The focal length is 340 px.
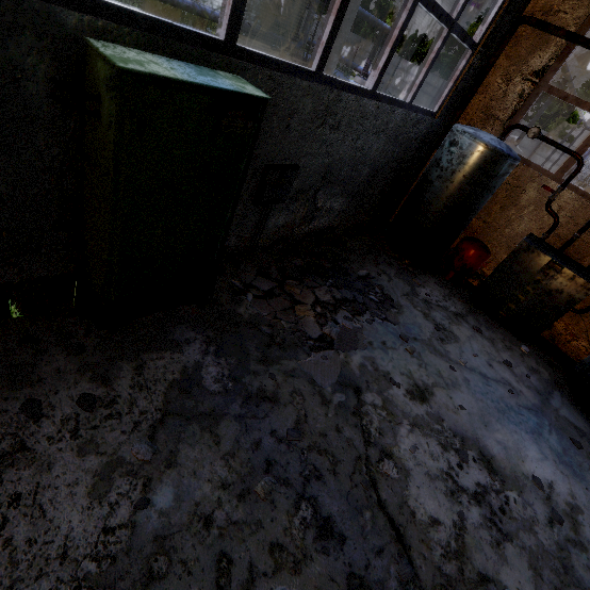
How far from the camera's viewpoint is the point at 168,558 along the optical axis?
246cm

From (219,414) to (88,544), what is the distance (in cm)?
133

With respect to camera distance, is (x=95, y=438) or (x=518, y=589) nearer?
(x=95, y=438)

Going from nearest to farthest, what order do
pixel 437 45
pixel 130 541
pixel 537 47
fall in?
pixel 130 541
pixel 437 45
pixel 537 47

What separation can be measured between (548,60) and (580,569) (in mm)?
7891

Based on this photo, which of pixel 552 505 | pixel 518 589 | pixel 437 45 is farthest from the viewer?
pixel 437 45

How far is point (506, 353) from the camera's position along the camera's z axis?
6.39 meters

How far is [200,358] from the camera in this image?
3.76m

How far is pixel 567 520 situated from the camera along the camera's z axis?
4.08 metres

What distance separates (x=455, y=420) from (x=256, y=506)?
9.78 feet

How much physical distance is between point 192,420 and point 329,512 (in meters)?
1.51

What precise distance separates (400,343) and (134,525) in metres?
4.11

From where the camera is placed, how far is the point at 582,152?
6.34 metres

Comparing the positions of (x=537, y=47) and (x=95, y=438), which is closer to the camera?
(x=95, y=438)

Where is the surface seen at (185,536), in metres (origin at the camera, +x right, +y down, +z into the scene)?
(-0.82, 1.81, 2.59)

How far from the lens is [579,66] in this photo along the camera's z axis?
239 ft

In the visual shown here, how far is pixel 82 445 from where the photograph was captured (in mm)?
2747

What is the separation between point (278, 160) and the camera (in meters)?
4.39

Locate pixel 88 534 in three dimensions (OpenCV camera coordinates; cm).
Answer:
(-143, 166, 239)

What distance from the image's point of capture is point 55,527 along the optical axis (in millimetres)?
2347

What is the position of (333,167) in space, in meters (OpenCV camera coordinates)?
(0.62, -2.04, 5.42)

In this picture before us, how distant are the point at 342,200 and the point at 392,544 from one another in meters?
5.20

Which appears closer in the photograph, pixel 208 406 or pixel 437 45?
pixel 208 406
